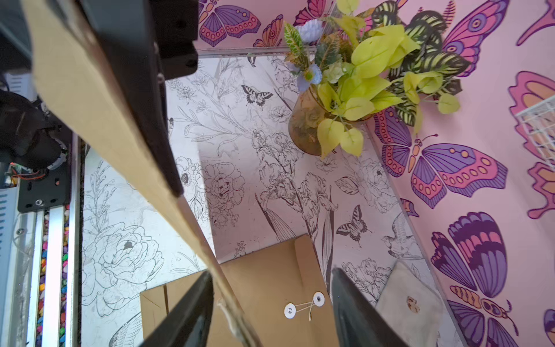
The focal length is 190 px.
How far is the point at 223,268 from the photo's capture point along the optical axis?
38.7 cm

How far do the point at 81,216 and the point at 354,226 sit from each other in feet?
1.891

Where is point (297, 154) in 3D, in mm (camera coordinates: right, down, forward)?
(65, -38, 510)

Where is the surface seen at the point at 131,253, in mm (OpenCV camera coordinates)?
(-266, 147, 367)

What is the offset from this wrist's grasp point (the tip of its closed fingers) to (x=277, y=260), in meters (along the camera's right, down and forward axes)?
(0.010, 0.128, 0.318)

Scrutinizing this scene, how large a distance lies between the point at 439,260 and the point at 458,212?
5.22 inches

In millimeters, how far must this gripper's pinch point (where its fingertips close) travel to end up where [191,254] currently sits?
348

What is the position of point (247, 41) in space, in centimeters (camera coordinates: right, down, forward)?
(-8.2, -39.2, 63.9)

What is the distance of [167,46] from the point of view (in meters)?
0.113

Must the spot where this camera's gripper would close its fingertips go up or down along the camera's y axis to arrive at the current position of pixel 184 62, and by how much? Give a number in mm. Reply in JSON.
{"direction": "up", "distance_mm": 114}

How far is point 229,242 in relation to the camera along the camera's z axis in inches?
16.02

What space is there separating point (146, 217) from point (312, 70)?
0.414 m

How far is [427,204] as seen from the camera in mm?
483

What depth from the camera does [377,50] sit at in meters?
0.294

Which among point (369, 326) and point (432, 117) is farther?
point (432, 117)

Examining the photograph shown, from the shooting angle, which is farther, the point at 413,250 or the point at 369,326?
the point at 413,250

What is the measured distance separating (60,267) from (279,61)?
0.669 meters

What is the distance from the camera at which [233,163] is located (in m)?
0.466

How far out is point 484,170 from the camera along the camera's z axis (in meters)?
0.374

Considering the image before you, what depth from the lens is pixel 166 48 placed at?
114 millimetres

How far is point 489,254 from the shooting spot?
390 millimetres

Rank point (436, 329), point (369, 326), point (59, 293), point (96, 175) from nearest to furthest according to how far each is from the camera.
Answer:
point (369, 326) < point (59, 293) < point (96, 175) < point (436, 329)

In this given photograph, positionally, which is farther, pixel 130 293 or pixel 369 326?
pixel 130 293

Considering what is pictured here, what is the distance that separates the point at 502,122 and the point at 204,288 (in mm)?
517

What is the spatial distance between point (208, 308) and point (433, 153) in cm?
55.6

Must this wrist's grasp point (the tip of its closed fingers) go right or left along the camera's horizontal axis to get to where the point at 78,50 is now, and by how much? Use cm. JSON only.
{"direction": "left", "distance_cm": 5.8}

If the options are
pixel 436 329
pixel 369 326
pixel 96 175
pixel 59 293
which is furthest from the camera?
pixel 436 329
